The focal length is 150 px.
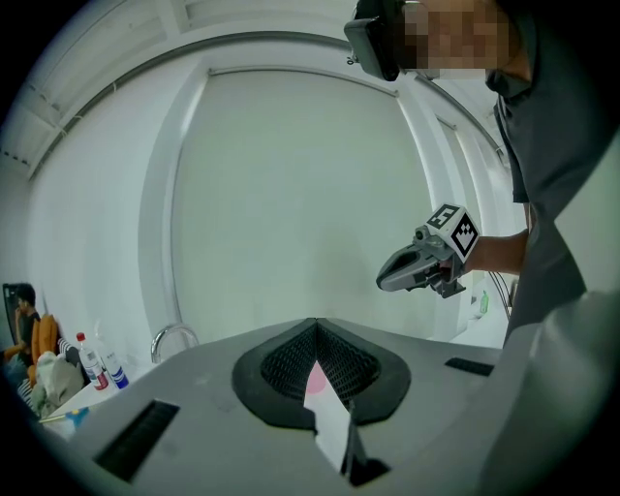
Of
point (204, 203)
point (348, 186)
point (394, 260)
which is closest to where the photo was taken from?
point (394, 260)

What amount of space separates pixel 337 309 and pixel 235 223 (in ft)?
2.10

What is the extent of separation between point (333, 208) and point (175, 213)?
2.575 ft

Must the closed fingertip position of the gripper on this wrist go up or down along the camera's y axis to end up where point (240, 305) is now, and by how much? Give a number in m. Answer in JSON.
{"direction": "down", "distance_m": 0.219}

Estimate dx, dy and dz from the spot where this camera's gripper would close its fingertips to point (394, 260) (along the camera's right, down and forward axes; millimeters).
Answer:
(155, -27, 152)

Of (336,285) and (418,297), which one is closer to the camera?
(336,285)

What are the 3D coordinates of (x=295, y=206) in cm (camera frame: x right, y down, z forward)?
(-7.1, -18.7, 67.1)

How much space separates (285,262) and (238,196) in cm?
37.8

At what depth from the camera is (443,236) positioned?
183 millimetres

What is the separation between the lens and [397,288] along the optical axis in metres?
0.23

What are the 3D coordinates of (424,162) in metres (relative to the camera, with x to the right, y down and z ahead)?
(0.846, -0.628, 0.834)

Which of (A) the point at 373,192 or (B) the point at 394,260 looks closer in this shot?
(B) the point at 394,260

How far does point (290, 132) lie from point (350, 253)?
0.73m

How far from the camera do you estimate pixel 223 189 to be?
0.61 m

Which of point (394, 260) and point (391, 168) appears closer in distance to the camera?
point (394, 260)

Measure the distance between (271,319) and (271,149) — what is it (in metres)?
0.84

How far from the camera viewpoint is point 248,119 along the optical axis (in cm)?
63.3

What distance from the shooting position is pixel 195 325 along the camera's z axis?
1.811ft

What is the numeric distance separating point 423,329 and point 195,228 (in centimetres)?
153.8

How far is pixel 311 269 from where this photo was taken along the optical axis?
0.68 metres

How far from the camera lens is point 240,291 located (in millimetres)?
609

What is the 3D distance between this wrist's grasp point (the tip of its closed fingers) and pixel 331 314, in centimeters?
65.1

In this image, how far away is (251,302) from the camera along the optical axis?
2.023 ft

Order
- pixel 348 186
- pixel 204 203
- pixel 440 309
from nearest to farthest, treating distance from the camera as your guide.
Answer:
pixel 204 203
pixel 348 186
pixel 440 309

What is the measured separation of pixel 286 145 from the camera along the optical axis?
2.197 feet

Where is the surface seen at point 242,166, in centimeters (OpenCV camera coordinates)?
(-33.5, -39.5, 62.6)

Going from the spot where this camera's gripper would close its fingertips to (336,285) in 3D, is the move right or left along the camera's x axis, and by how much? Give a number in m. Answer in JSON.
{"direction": "right", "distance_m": 0.118}
